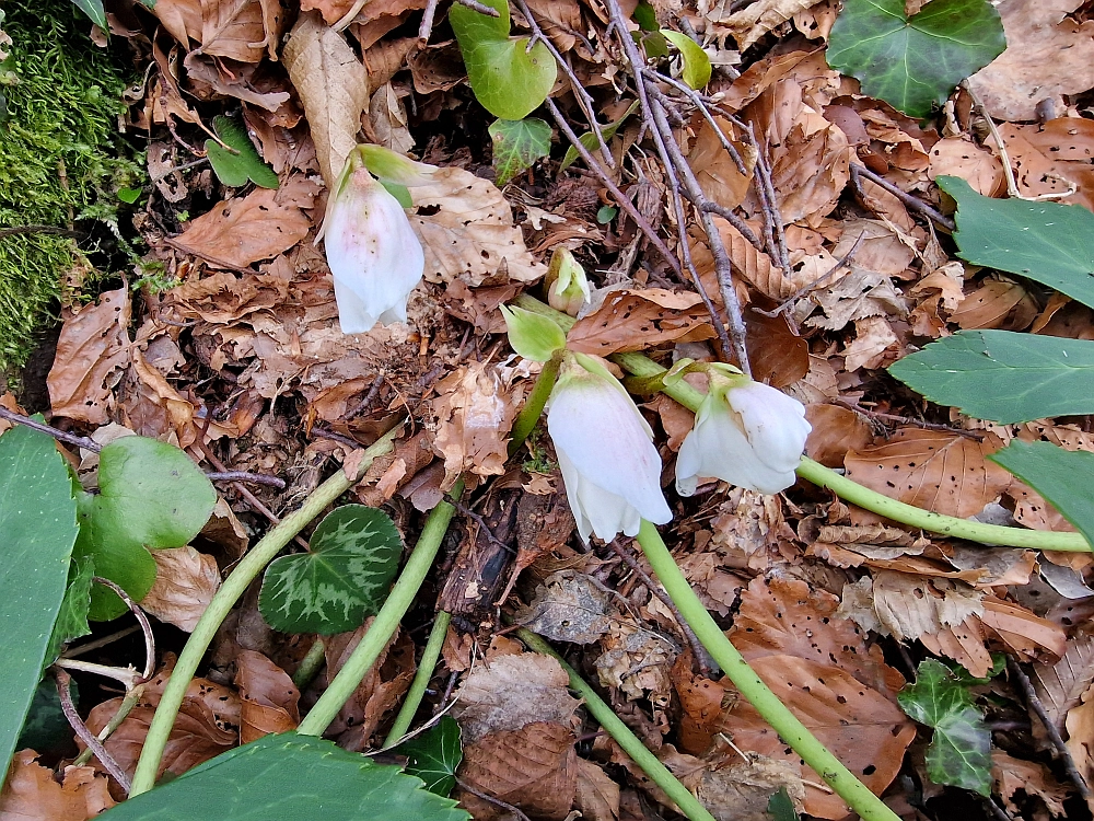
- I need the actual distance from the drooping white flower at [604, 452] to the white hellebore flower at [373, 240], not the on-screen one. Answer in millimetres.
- 74 millimetres
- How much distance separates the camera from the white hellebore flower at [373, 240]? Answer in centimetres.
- 19.2 centimetres
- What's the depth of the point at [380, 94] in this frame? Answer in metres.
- 0.255 metres
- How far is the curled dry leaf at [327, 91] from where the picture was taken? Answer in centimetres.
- 24.4 centimetres
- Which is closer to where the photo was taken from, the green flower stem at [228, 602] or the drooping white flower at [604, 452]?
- the drooping white flower
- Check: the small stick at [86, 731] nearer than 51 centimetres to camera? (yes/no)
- yes
